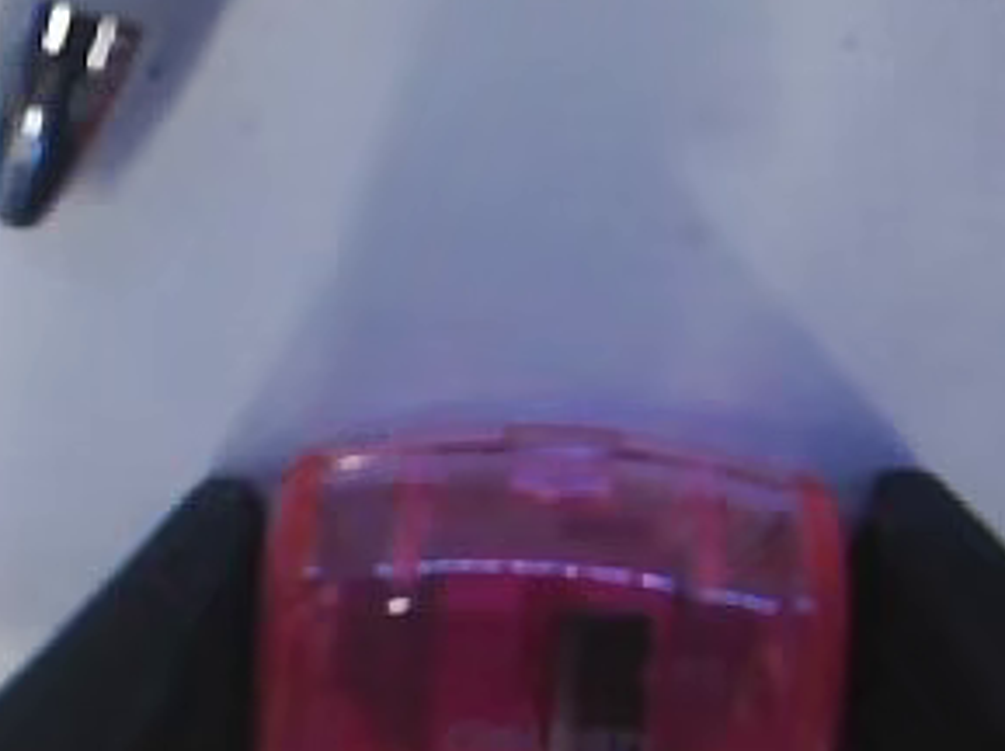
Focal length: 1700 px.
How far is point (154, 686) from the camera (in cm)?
8.9
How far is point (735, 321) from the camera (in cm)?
11.5
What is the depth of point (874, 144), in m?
0.110
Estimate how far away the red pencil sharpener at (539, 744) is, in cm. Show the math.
Physical size: about 3.5 cm
Edges: (259, 744), (836, 744)
Size in the image = 836 - 259 = 577 px
Distance from the camera = focal length * physical size / size in the image = 1700 * 3.5 / 577 = 10.3 cm
